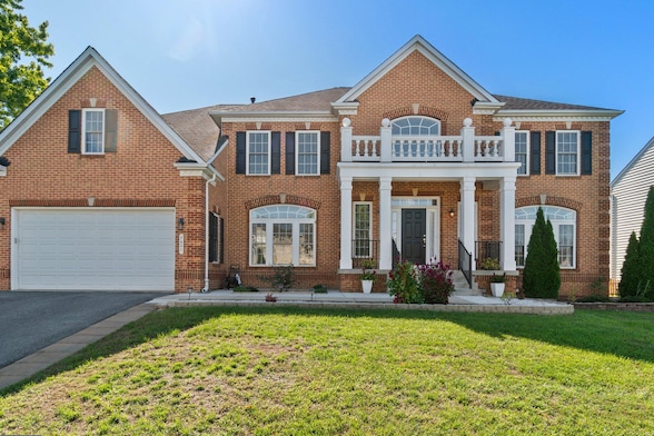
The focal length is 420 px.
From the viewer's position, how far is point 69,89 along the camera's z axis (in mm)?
13076

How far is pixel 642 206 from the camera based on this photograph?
65.2 feet

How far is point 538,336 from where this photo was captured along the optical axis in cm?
764

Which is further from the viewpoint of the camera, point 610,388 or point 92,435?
point 610,388

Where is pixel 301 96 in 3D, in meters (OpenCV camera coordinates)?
(-1.03, -4.97, 17.25)

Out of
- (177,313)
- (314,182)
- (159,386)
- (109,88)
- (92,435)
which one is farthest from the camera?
(314,182)

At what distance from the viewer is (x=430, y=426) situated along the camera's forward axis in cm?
442

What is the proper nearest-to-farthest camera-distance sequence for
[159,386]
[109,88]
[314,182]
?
[159,386] → [109,88] → [314,182]

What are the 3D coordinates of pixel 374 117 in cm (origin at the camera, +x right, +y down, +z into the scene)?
(167, -357, 1503)

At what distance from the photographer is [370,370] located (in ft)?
18.6

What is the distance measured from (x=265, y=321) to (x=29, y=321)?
4.86 m

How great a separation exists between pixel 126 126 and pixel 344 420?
11717 millimetres

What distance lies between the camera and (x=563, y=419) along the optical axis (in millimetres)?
4606

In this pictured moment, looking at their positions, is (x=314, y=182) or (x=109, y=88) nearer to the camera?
(x=109, y=88)

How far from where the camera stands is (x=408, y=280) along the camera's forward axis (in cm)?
1038

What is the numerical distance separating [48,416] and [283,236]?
11.2 m

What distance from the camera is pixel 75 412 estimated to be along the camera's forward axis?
454cm

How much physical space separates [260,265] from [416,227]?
5796 mm

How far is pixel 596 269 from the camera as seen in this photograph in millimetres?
15531

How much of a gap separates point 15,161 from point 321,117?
394 inches

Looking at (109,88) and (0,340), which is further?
(109,88)

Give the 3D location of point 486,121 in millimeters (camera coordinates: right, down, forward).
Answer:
(5582, -3368, 14892)

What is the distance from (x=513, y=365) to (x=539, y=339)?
1.74 metres
